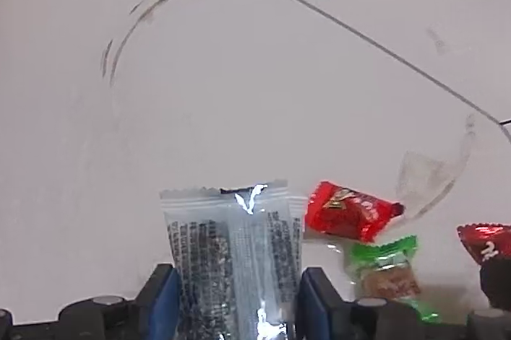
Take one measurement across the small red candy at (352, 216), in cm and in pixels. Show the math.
Actual span: about 2.1 cm
Edges: (346, 237), (360, 192)
Apparent span = sqrt((360 - 346)^2 + (237 - 192)^2) = 47 px
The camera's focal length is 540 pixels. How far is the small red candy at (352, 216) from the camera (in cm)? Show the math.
Depth = focal length * actual span / apparent span = 540 * 2.1 / 47 = 24.1 cm
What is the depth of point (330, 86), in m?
0.30
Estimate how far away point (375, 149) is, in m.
0.28
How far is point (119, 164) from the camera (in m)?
0.26
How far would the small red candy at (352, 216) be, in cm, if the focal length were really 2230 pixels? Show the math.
Depth = focal length * actual span / apparent span = 2230 * 2.1 / 47 = 99.6 cm
